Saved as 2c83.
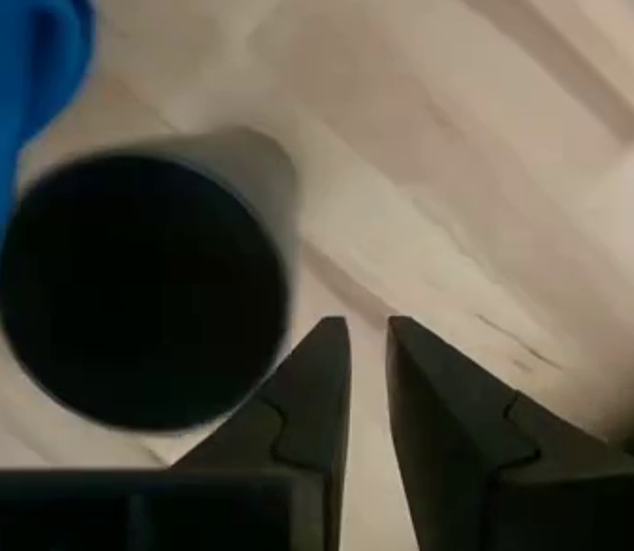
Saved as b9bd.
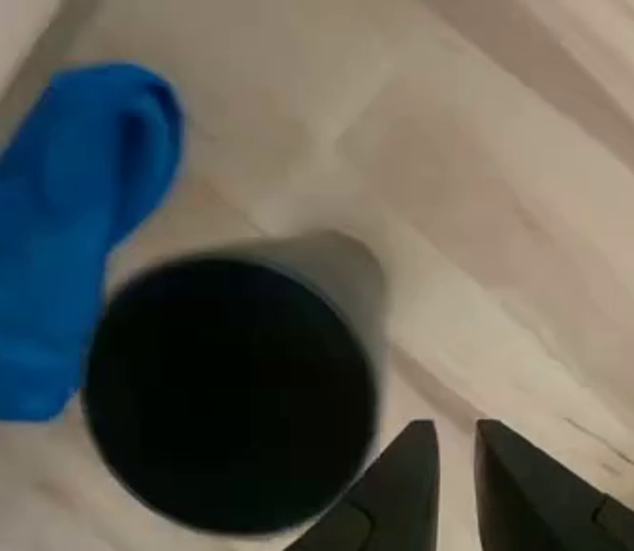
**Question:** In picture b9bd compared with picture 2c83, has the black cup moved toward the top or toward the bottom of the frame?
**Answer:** Toward the bottom.

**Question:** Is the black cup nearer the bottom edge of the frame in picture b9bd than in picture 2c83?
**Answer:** Yes.

